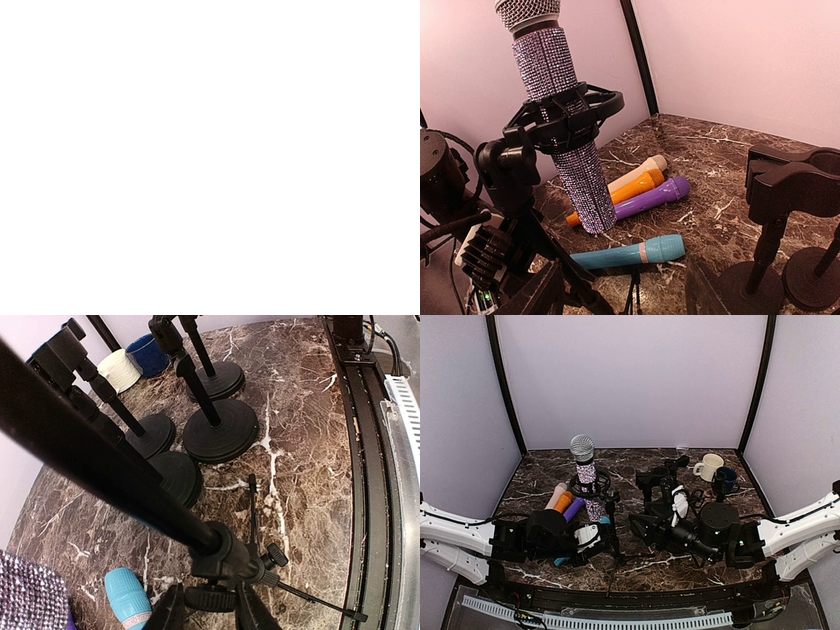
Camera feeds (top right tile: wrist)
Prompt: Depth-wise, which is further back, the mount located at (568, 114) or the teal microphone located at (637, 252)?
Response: The teal microphone.

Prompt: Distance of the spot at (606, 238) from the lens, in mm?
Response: About 425mm.

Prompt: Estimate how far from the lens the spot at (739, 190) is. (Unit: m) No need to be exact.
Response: About 0.43m.

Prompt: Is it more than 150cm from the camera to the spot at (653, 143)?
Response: No.

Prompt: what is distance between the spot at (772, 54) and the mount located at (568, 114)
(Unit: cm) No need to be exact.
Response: About 60cm.

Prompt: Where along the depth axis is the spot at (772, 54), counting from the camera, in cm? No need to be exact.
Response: About 47cm.

